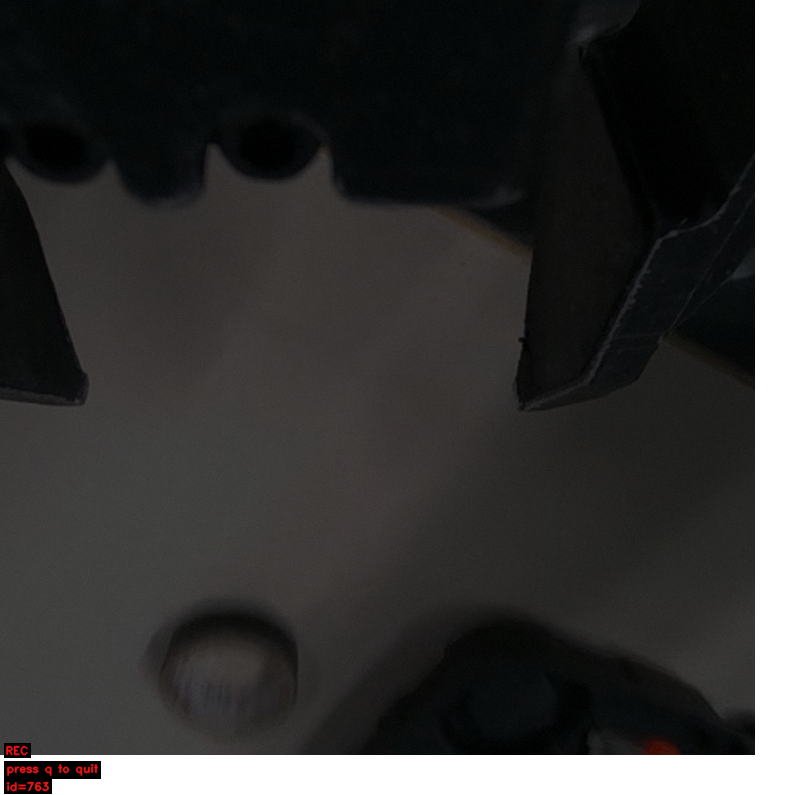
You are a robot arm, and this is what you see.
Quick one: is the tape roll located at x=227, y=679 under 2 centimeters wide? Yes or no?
no
